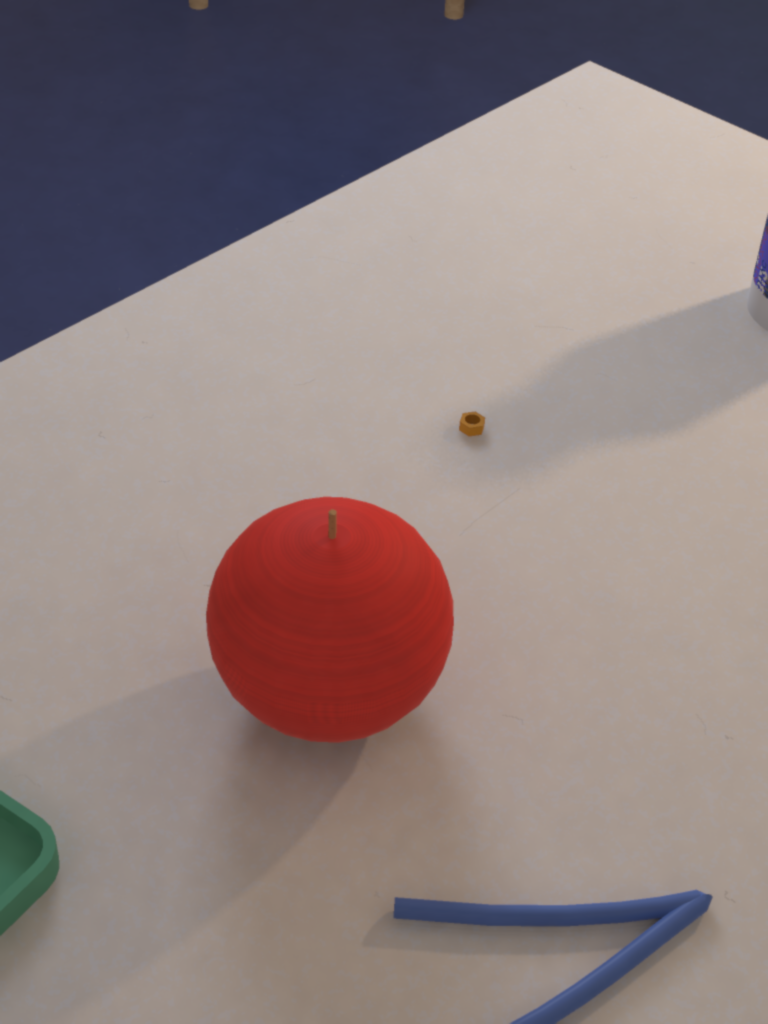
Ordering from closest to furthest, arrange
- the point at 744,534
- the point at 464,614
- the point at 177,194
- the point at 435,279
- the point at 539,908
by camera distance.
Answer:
1. the point at 539,908
2. the point at 464,614
3. the point at 744,534
4. the point at 435,279
5. the point at 177,194

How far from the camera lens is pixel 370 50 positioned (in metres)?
2.226

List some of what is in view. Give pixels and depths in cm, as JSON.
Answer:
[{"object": "nut", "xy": [472, 423], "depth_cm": 64.2}]

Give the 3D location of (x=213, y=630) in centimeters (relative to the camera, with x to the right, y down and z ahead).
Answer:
(-5.4, 3.7, 49.1)

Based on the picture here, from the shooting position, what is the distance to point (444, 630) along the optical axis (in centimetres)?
49.3

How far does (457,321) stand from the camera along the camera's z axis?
695 mm

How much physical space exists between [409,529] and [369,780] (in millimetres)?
83

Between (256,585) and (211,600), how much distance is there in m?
0.024

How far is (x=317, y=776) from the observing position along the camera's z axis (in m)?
0.508

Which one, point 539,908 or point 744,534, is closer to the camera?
point 539,908

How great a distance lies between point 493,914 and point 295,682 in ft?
0.300

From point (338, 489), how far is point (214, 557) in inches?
2.38

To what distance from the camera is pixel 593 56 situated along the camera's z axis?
2238 millimetres

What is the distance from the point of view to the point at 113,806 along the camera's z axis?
496mm

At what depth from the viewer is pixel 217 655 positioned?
1.618 ft

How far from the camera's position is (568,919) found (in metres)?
0.466

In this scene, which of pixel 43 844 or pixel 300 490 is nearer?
pixel 43 844

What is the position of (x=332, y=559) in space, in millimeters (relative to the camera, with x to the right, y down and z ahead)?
(-16, 15, 477)
